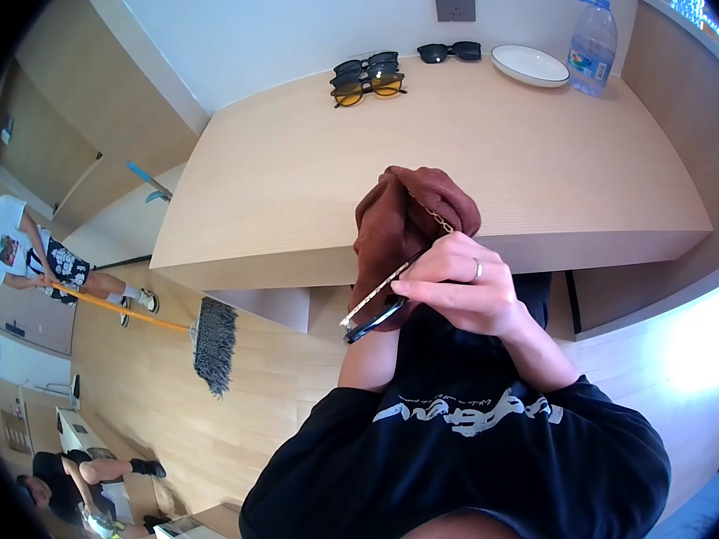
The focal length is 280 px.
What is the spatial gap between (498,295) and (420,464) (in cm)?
15.5

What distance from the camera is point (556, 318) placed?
89.7cm

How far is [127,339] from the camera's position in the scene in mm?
1347

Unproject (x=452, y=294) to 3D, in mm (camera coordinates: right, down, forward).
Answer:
(65, 18, 187)

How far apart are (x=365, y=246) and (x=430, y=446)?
206 millimetres

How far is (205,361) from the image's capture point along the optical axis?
45.01 inches

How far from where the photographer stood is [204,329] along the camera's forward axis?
121.0 cm

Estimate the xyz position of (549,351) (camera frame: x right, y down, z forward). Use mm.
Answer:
(228, 101, 265)

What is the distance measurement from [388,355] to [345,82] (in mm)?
523

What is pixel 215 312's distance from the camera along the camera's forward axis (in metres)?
1.250

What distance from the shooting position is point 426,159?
440mm

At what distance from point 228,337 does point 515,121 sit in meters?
1.349

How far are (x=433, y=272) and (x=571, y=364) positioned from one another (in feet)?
0.905

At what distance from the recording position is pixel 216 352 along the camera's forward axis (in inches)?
45.75

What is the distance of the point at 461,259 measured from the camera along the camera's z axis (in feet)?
0.647

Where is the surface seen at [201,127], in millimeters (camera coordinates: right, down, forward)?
(-440, -386, 595)

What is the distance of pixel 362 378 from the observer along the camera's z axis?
1.152ft
